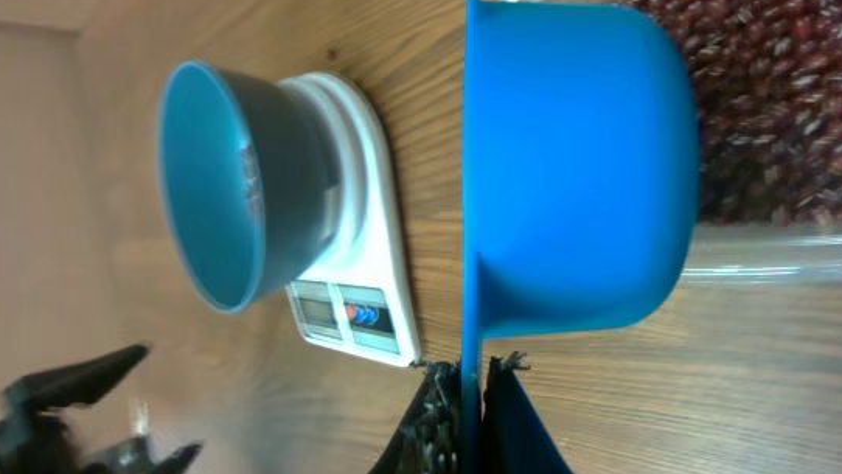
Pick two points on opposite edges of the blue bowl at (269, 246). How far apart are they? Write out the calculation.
True size ~ 15.2 cm
Edge pixels: (192, 61), (288, 280)
Size in pixels = sqrt((288 - 192)**2 + (280 - 61)**2) = 239 px
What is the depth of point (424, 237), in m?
0.35
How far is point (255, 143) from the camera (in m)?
0.28
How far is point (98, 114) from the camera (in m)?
0.85
